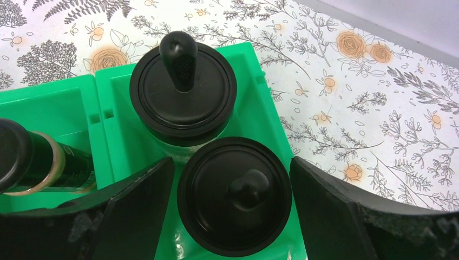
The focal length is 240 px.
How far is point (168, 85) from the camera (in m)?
0.132
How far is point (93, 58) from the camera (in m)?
0.252
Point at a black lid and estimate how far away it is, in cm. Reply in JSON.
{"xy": [235, 190], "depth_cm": 11.1}
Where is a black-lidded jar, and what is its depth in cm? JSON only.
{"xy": [43, 166], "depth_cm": 13.3}
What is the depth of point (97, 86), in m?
0.162
